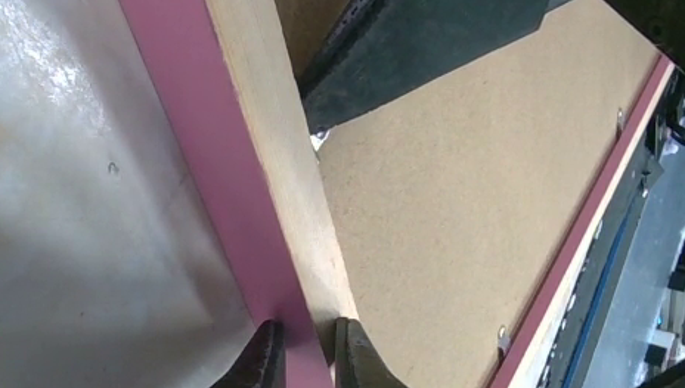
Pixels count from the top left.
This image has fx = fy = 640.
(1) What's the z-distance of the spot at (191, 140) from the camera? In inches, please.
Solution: Approximately 4.7 in.
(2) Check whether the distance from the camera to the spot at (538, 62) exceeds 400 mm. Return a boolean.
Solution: false
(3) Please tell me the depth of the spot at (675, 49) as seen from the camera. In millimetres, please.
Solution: I'd estimate 142 mm.
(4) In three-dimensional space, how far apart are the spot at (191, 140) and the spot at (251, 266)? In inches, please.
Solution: Roughly 1.2 in in a straight line.
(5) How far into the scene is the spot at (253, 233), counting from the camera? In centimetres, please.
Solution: Roughly 12.8 cm from the viewpoint.
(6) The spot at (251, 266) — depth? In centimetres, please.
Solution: Its depth is about 13.6 cm.
